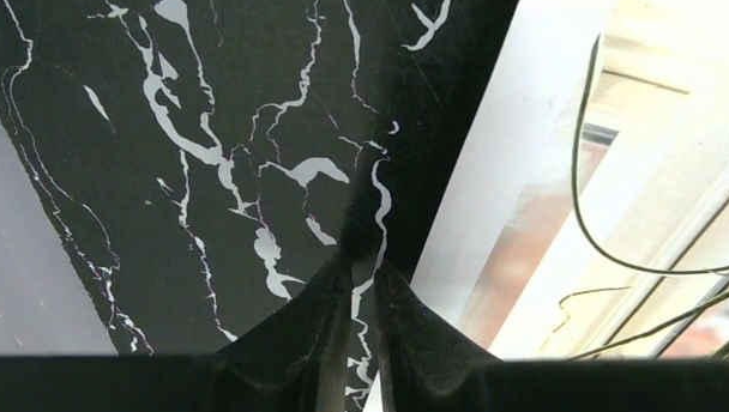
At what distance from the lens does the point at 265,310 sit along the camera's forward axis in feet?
0.576

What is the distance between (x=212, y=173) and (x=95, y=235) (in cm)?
6.0

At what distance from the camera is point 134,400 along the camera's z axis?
32mm

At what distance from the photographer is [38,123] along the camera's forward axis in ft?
0.491

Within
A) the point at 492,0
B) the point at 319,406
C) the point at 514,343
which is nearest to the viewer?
the point at 319,406

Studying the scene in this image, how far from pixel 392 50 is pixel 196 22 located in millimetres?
46

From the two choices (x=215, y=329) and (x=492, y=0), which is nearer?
(x=492, y=0)

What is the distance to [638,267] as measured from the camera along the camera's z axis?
0.126 m

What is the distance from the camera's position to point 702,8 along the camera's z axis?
90 millimetres

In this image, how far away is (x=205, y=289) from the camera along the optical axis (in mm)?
177

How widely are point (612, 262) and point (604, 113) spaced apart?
41 millimetres

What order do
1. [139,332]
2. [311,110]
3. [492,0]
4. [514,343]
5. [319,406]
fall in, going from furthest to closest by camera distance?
[139,332] → [514,343] → [311,110] → [492,0] → [319,406]

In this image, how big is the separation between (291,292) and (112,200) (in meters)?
0.063

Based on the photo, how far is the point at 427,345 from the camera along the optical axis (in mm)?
83

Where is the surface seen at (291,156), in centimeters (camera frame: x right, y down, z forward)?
(-1.9, -1.3, 13.4)

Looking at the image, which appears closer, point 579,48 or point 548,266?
point 579,48

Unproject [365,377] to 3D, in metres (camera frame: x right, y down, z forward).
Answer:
(0.000, 0.061, 0.185)

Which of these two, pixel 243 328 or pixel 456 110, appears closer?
pixel 456 110

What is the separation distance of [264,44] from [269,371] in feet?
0.252

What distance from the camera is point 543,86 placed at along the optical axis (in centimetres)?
10.5

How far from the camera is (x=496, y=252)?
5.25 inches

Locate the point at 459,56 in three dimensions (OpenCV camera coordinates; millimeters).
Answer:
(20, -31, 108)

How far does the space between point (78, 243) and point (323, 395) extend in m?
0.132
